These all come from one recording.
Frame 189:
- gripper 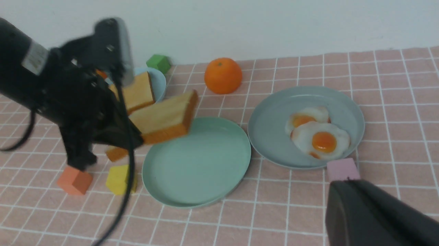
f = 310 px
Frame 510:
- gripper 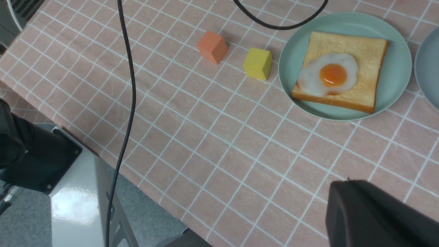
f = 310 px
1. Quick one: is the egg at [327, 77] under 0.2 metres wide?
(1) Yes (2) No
(1)
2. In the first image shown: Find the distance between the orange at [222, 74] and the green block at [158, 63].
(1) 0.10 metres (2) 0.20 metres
(2)
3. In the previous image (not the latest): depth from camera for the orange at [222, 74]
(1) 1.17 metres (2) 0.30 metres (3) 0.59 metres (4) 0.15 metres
(3)
